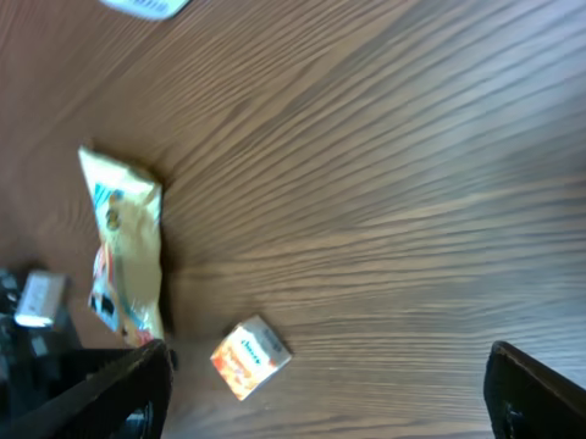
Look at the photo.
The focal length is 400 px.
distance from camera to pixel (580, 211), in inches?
8.0 in

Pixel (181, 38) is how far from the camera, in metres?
0.339 m

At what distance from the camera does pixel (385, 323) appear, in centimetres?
29.7 cm

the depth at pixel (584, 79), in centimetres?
18.7 cm

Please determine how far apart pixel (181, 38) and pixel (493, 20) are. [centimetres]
24.7 cm

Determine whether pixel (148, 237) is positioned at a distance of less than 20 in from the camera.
Yes

